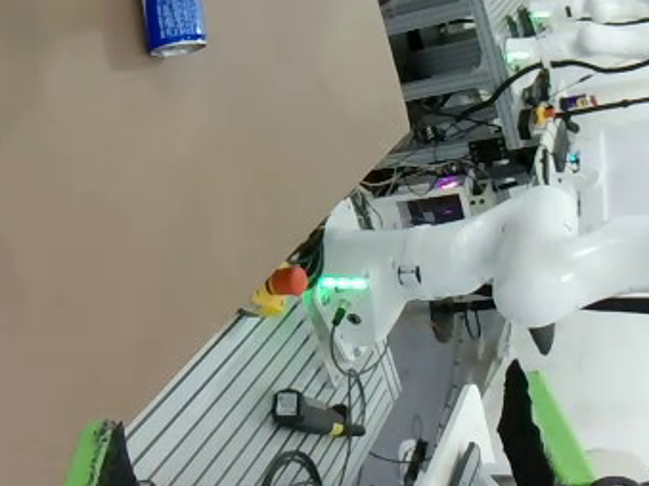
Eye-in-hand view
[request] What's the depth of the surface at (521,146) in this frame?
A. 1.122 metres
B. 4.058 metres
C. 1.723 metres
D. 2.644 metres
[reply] D.
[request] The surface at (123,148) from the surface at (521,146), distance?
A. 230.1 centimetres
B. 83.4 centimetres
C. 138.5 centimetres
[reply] A.
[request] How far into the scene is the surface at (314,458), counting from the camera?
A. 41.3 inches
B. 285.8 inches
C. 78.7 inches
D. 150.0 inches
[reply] A.
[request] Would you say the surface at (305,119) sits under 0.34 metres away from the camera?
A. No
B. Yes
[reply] A.
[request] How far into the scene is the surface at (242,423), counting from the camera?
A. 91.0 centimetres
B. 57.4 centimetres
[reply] A.
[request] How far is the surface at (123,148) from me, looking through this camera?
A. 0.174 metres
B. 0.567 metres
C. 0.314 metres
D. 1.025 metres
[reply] B.
